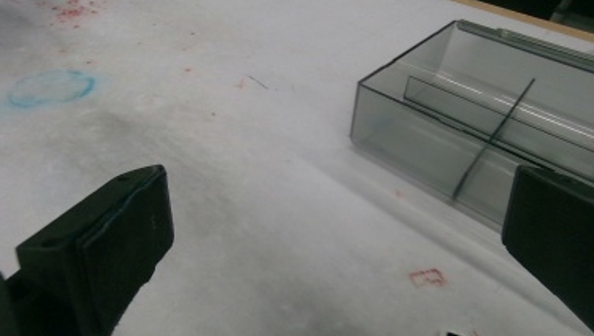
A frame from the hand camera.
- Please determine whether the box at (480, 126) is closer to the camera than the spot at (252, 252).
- No.
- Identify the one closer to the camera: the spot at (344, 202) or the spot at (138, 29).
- Looks like the spot at (344, 202).
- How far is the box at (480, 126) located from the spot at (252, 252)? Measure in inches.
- Around 6.4 inches.
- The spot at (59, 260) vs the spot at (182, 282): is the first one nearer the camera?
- Yes.
